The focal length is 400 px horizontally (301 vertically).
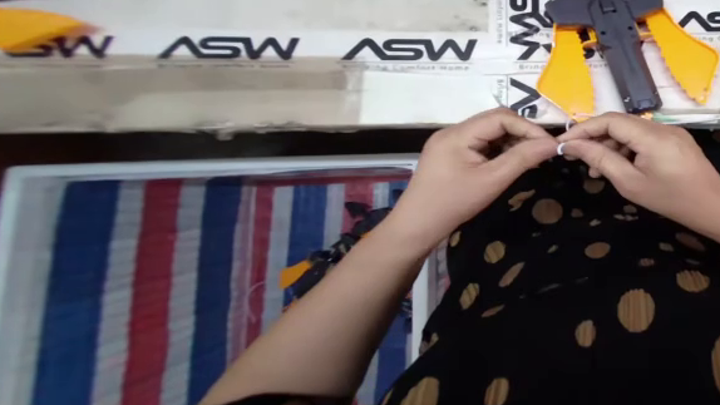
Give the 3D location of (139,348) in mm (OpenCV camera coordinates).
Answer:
(-372, 374, 1325)

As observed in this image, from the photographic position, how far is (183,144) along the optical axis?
1.68 meters

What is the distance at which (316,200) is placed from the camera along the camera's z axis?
54.66 inches

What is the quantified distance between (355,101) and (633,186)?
268mm

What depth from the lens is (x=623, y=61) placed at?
0.25 metres

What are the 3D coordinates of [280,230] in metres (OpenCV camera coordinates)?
(-0.189, 0.092, 1.479)

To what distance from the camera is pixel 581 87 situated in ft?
0.93

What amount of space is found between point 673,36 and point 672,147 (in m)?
0.15

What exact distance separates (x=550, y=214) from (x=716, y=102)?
273mm

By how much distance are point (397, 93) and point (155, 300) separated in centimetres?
110.2

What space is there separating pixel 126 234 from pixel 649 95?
119.4cm

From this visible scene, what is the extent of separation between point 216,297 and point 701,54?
1427 millimetres

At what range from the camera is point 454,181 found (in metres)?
0.28

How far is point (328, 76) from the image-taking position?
413 millimetres

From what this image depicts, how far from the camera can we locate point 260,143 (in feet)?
5.11

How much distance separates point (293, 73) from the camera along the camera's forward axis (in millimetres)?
429

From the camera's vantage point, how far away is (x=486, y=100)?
0.34 m

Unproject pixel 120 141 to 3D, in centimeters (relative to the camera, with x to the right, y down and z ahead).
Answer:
(-58.1, -25.2, 167.5)
